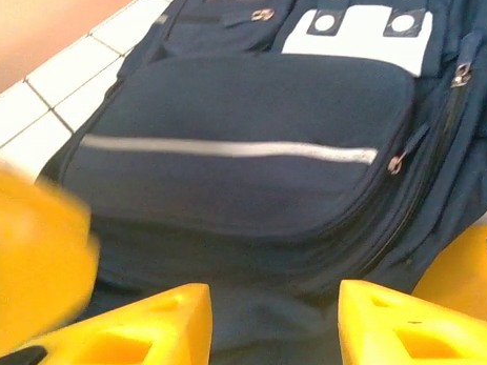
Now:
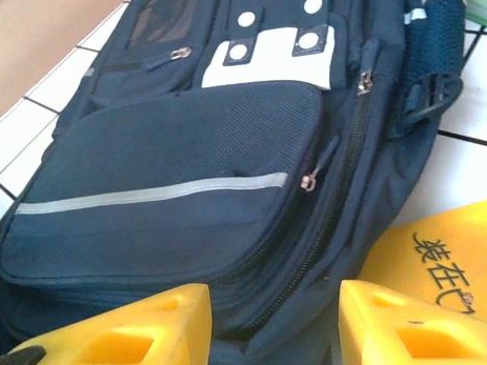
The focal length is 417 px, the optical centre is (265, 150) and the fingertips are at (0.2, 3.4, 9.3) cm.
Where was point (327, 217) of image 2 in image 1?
[413, 201]
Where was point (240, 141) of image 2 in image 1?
[322, 112]
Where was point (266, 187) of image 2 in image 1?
[353, 161]
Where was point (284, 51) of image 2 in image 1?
[375, 29]
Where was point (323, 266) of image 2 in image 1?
[407, 249]
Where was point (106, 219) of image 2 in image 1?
[174, 165]
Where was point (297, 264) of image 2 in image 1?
[379, 242]
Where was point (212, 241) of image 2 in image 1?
[291, 203]
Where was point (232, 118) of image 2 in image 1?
[315, 87]
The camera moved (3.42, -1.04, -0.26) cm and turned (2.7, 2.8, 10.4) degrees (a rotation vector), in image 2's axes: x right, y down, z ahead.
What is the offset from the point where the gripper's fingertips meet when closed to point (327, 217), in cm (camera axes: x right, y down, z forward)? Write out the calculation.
Same point in image 1: (413, 201)
Lens distortion: small
With the camera's turn undone = (413, 201) rotated by (-2.7, -2.8, -10.4) degrees = (400, 194)
Parallax in x = 400 - 327 = 73 px
Pixels from centre = 400 - 265 = 135 px
Depth = (focal length * move right - pixels from centre * move ahead) / parallax = (417 * 3.42 - 135 * (-0.26)) / 73 = (1426.14 - (-35.1)) / 73 = 1461.24 / 73 = 20.0 cm
Right of the camera = (x - centre x) * depth / focal length = (327 - 265) * 20.0 / 417 = 3.0 cm
Down from the camera = (y - centre y) * depth / focal length = (217 - 150) * 20.0 / 417 = 3.2 cm
Offset = (right, down, depth) - fingertips = (3.0, 3.2, 20.0) - (0.2, 3.4, 9.3) = (2.8, -0.2, 10.7) cm
Is that point where the fingertips would close? no
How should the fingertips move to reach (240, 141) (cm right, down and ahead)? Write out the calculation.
Same point in image 1: (322, 112)
Lens distortion: small
With the camera's turn undone = (322, 112) rotated by (-2.7, -2.8, -10.4) degrees = (295, 124)
Parallax in x = 295 - 240 = 55 px
Pixels from centre = 295 - 265 = 30 px
Depth = (focal length * move right - pixels from centre * move ahead) / parallax = (417 * 3.42 - 30 * (-0.26)) / 55 = (1426.14 - (-7.8)) / 55 = 1433.94 / 55 = 26.1 cm
Right of the camera = (x - centre x) * depth / focal length = (240 - 265) * 26.1 / 417 = -1.6 cm
Down from the camera = (y - centre y) * depth / focal length = (141 - 150) * 26.1 / 417 = -0.6 cm
Offset = (right, down, depth) - fingertips = (-1.6, -0.6, 26.1) - (0.2, 3.4, 9.3) = (-1.8, -4.0, 16.8) cm
Is that point where the fingertips would close? no
